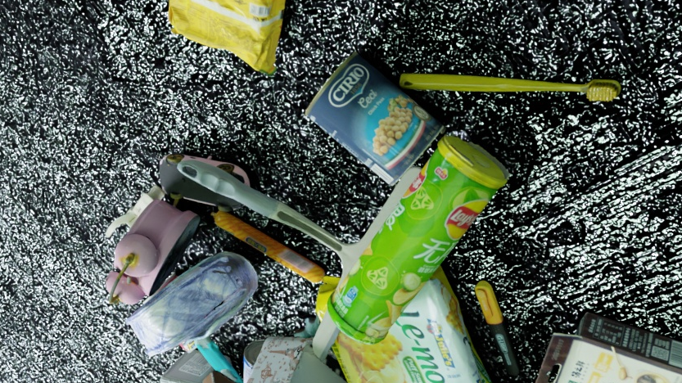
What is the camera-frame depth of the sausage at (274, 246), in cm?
90.4
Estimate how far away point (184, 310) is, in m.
0.853
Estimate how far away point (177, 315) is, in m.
0.985
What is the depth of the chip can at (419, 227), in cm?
73.1
